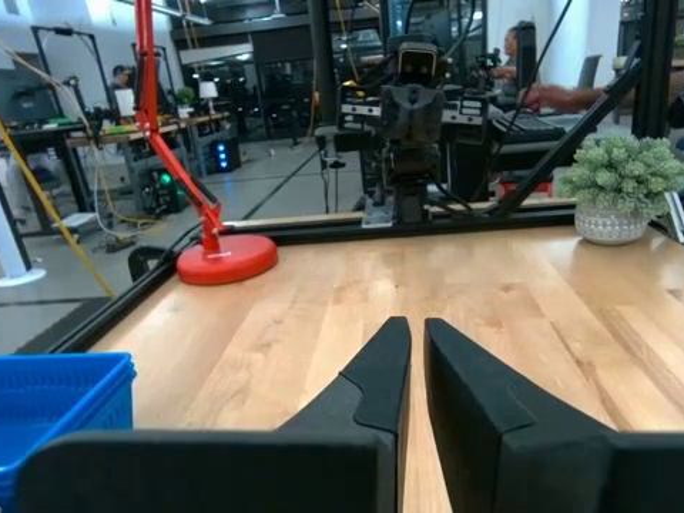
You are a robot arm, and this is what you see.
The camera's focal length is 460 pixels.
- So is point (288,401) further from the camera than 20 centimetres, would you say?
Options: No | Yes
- Yes
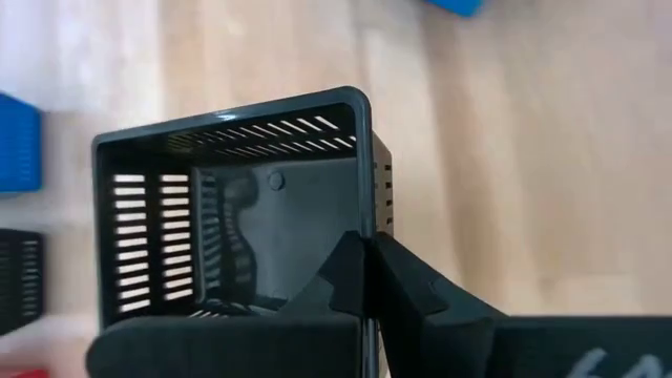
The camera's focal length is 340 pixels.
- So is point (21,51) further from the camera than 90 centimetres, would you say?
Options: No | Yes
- No
